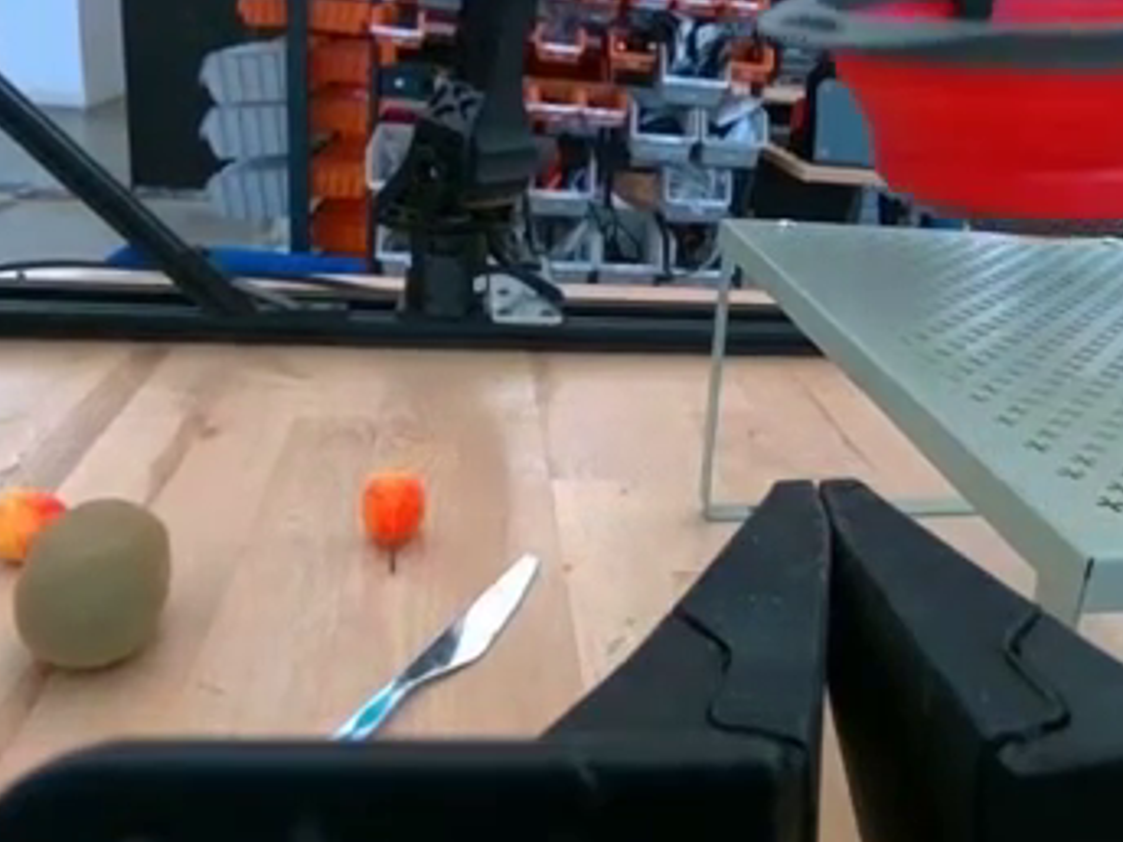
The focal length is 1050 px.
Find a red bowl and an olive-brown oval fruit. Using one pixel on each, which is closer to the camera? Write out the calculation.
Red bowl: at (1072, 109), depth ≈ 32.0 cm
Olive-brown oval fruit: at (93, 582), depth ≈ 36.3 cm
Depths: 32.0 < 36.3
Closer to the camera: red bowl
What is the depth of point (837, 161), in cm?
242.1
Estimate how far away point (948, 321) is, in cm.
35.9
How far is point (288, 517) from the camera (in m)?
0.50
